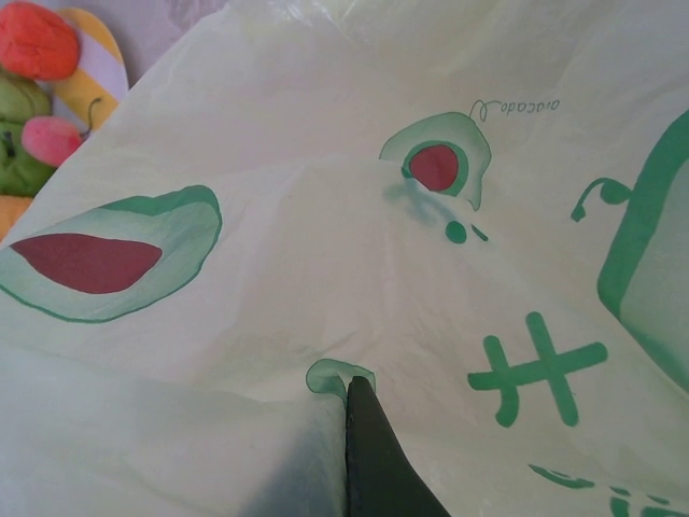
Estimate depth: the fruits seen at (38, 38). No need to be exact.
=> 335 mm, roughly.
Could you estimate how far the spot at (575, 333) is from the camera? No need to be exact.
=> Roughly 199 mm.
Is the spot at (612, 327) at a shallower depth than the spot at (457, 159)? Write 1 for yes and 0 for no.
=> 1
